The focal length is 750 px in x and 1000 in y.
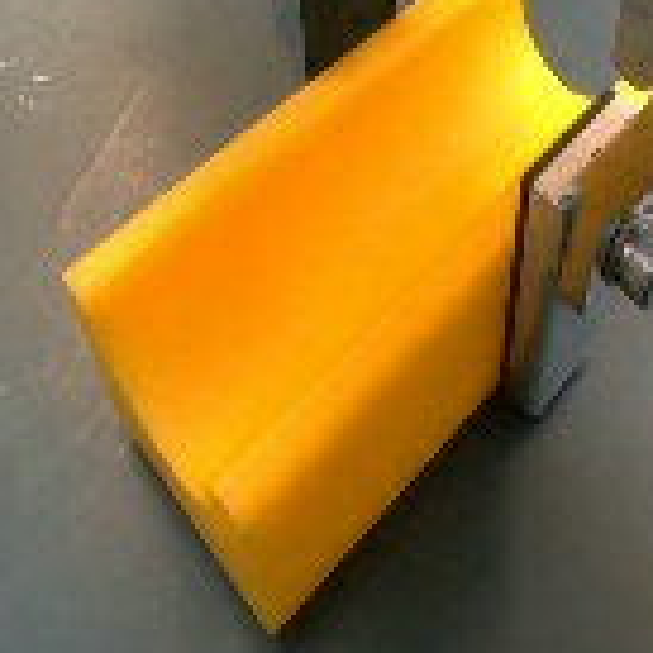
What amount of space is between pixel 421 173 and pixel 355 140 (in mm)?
13

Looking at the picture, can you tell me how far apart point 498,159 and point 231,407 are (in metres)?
0.06

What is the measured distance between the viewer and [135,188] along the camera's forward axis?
0.17m

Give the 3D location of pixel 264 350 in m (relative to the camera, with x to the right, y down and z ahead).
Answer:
(-0.009, 0.003, 0.119)

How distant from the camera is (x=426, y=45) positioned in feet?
0.46

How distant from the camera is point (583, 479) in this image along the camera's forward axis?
5.02 inches

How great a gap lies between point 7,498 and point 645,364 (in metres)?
0.12

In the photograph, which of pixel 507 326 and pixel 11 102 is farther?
pixel 11 102

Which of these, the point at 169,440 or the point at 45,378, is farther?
the point at 45,378

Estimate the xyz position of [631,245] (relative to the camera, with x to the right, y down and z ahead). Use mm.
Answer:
(44, -9, 104)

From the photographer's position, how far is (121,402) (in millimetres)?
124

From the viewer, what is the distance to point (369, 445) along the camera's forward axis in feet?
0.35

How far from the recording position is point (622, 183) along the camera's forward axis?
98mm

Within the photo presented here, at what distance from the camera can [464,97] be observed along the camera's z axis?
0.469ft

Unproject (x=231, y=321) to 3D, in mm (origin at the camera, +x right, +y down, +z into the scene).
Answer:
(-14, 0, 118)

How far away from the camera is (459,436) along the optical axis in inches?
5.28

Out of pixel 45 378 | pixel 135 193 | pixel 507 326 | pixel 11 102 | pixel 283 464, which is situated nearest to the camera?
pixel 283 464

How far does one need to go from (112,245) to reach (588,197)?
0.07 metres

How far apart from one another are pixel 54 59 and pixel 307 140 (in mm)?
102

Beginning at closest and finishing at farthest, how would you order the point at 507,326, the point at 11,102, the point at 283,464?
the point at 283,464, the point at 507,326, the point at 11,102

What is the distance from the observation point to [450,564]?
0.400 ft

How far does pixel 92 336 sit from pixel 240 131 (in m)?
0.08

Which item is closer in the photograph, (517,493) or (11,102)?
(517,493)
